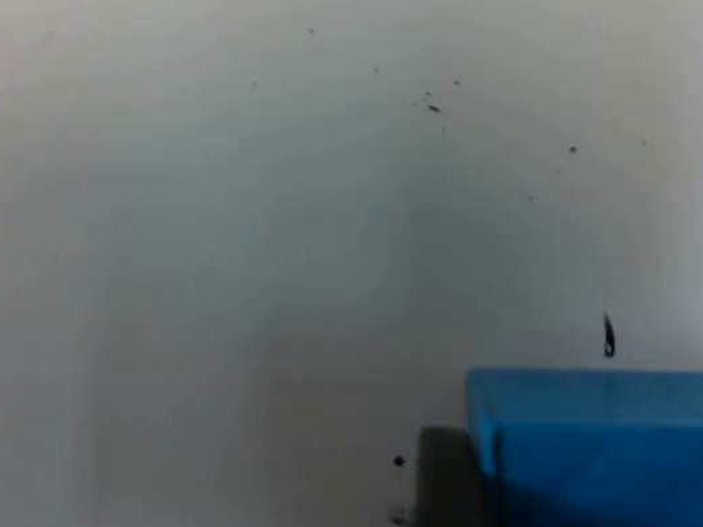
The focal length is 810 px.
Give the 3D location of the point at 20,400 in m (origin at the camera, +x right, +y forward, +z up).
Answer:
(-0.068, 0.169, -0.028)

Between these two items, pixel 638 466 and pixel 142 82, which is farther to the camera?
pixel 142 82

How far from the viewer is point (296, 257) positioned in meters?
0.163

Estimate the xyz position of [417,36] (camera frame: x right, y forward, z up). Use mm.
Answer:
(13, 162, 45)

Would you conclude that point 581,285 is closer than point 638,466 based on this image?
No

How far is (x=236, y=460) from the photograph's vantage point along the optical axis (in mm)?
163

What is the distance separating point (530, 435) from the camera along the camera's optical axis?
0.106 m

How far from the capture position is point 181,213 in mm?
166

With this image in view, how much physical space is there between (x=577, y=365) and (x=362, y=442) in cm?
4.3

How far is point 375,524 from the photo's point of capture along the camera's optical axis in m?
0.157

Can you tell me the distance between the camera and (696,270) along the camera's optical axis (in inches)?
6.06

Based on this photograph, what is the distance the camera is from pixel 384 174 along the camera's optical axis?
0.162m

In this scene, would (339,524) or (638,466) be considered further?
(339,524)

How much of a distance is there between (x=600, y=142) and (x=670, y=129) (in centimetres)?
1.3

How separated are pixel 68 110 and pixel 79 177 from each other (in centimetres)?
1.4

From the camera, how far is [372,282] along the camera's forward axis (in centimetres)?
16.1

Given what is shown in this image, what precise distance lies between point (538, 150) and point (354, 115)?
0.037 metres

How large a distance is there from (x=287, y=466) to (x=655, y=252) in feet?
0.268

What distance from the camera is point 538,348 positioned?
15.4cm

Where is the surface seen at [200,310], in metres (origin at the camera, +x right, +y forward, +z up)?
(-0.031, 0.165, -0.010)
